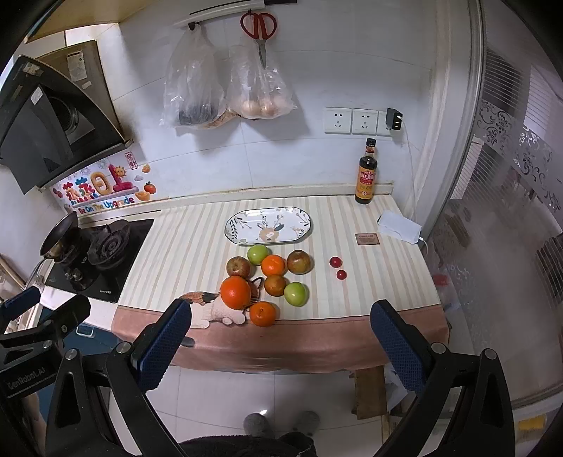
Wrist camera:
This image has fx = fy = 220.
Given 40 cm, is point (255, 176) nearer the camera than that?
Nope.

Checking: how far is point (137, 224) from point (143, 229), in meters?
Roughly 0.065 m in a straight line.

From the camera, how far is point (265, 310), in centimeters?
48.1 cm, roughly.

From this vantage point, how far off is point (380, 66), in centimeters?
I'd say 43.7 cm.

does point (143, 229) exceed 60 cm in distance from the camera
Yep.

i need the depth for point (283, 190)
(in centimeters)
80.2 cm from the camera.

